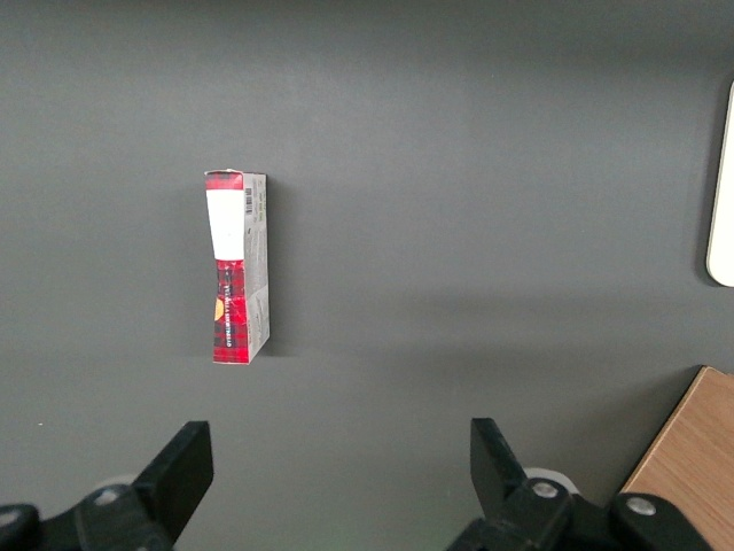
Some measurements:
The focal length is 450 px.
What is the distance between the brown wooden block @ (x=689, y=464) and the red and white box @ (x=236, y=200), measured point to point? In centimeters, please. I get 63.5 centimeters.
